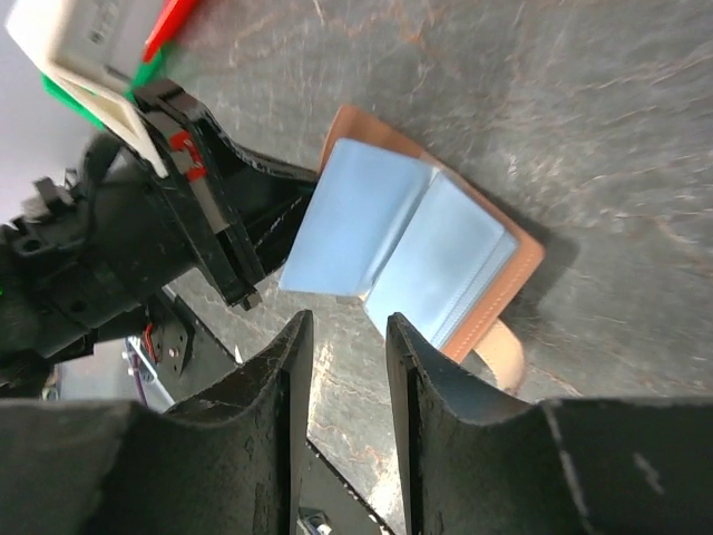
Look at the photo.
<question>In three-dimensional space, how far apart are point [514, 144] and point [468, 75]? A rough figure will do.</question>
<answer>about 0.05 m</answer>
<question>Distance to point [514, 144] exceeds distance to point [417, 416] by how much? A rough figure will do.</question>
<answer>about 0.14 m</answer>
<question>Give me the depth of point [655, 36]. A rough figure will do.</question>
<answer>about 0.18 m</answer>
<question>I'd like the distance from the camera to point [169, 293]. A rough figure will do.</question>
<answer>about 0.48 m</answer>
